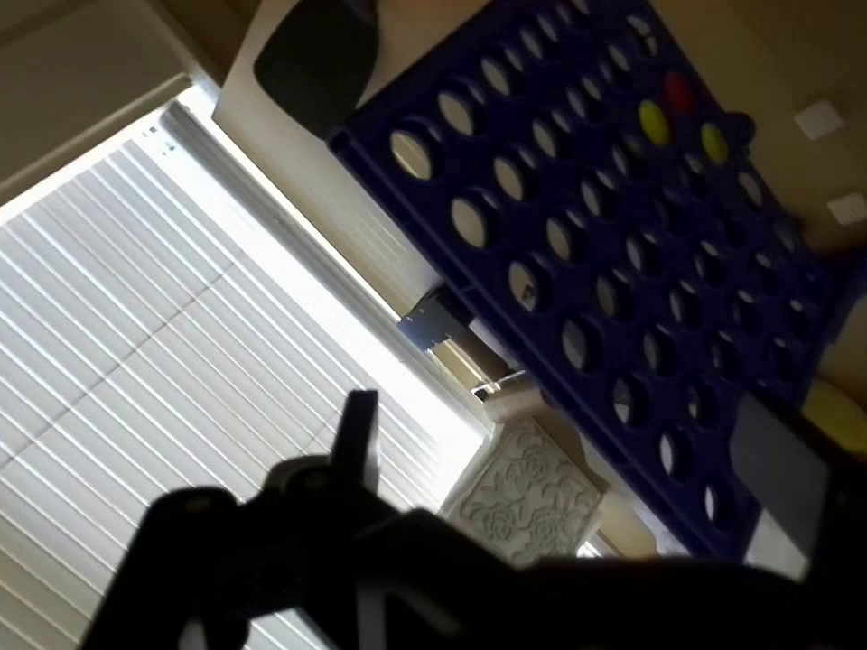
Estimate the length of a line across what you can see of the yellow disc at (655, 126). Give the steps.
Physical span ≈ 2.5 cm
Opposite edges: (643, 101), (665, 146)
Span in the image = √((665 − 643)² + (146 − 101)²) = 50 px
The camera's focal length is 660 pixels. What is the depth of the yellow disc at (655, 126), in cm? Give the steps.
Distance = focal length × physical span ÷ span in the image = 660 × 2.5 ÷ 50 = 33.0 cm
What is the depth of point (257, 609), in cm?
11.4
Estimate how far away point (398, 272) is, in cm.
73.2
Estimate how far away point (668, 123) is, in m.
0.336
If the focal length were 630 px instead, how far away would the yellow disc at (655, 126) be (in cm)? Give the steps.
Distance = focal length × physical span ÷ span in the image = 630 × 2.5 ÷ 50 = 31.5 cm
